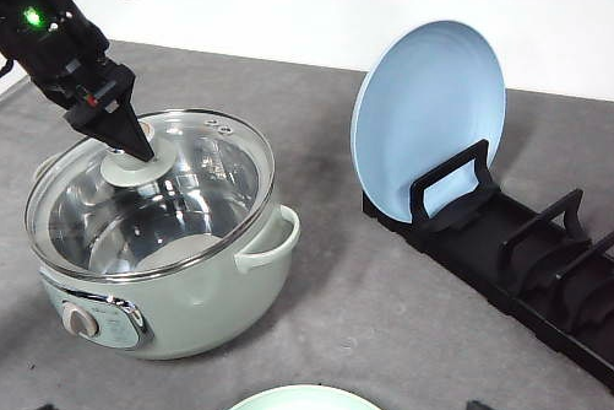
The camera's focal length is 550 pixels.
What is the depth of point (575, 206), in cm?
53.3
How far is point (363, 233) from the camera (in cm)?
63.3
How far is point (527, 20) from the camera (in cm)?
70.3
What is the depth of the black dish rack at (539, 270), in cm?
51.9
